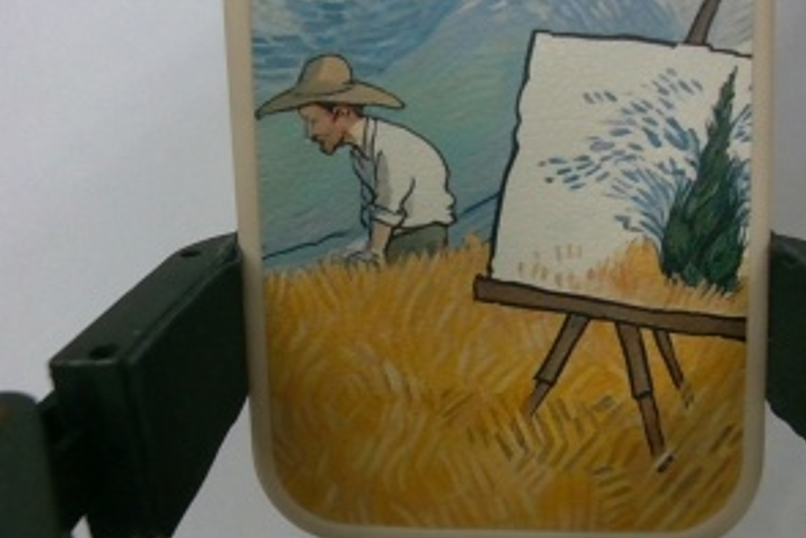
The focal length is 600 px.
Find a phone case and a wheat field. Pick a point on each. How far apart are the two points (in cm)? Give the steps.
Phone case: at (501, 118), depth ≈ 8.2 cm
Wheat field: at (413, 446), depth ≈ 8.4 cm
Gap in the image plane ≈ 4.8 cm
Depth gap = 8.4 - 8.2 = 0.2 cm
Total distance = sqrt(gap in the image plane^2 + depth gap^2) = sqrt(4.8^2 + 0.2^2) = 4.8 cm
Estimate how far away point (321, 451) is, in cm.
8.6
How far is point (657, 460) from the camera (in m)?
0.08
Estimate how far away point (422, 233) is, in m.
0.08
